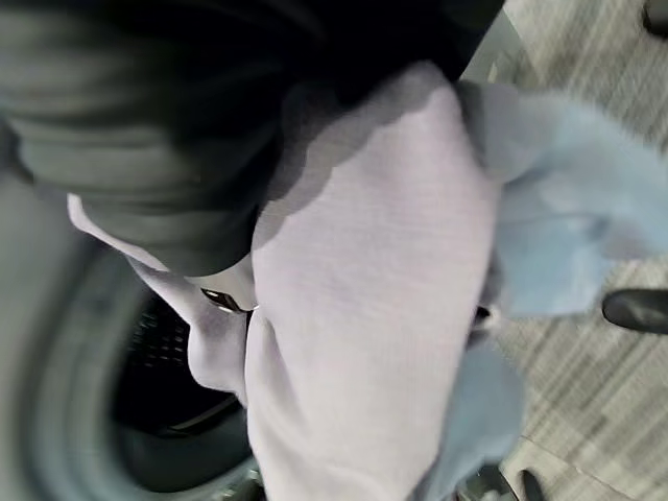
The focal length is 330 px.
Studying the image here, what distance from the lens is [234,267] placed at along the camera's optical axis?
3.21 inches

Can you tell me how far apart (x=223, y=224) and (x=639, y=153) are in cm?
10.1

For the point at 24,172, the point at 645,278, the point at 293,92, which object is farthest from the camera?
the point at 645,278

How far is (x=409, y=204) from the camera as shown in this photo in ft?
0.213

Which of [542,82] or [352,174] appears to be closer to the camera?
[352,174]

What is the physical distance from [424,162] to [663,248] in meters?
0.094

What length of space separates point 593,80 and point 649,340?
0.373 metres

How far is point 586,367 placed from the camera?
526 millimetres

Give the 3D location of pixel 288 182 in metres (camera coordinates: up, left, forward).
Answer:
(0.017, 0.006, 0.067)

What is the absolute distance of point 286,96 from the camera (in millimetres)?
63

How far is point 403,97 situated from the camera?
0.210ft

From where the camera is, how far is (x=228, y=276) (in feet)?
0.286

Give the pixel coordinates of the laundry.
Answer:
(365, 283)

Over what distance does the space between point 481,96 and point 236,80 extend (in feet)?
0.168

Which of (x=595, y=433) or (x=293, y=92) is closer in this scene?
(x=293, y=92)

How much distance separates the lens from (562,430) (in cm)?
57.2

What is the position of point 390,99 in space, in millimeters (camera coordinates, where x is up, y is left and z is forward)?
(33, -14, 65)

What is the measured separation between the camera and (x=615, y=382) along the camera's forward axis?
505 millimetres
